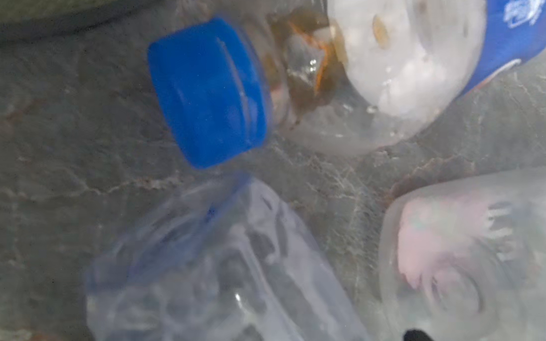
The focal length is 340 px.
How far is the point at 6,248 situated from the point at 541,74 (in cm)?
26.7

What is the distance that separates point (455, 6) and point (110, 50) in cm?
9.1

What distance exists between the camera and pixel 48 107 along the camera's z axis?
8.8 cm

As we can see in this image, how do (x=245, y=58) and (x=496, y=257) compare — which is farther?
(x=496, y=257)

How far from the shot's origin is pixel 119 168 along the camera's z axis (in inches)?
3.82

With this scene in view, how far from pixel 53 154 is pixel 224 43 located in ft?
0.18

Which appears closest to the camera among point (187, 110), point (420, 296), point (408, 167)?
point (187, 110)

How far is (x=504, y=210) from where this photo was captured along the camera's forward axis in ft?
0.33

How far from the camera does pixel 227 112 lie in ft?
0.23

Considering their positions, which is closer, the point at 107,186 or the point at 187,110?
the point at 187,110

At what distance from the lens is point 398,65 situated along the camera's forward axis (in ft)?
0.27

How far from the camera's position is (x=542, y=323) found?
0.09m

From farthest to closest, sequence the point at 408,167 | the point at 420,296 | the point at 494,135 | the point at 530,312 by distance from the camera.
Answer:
the point at 494,135 → the point at 408,167 → the point at 420,296 → the point at 530,312

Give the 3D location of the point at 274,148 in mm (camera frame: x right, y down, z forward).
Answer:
(0, -8, 121)

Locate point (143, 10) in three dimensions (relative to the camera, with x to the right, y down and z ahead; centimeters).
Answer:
(-3.9, -4.5, 9.8)

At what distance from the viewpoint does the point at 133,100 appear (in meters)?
0.10

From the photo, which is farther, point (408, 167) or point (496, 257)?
point (408, 167)

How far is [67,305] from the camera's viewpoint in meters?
0.09

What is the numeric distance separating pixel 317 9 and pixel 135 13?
2.20 inches

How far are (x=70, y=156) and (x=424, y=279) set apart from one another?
0.388ft

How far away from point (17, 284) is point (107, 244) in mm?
23

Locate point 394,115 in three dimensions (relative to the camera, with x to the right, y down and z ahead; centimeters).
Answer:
(3.1, -1.3, 8.7)

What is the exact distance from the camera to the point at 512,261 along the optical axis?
0.10m
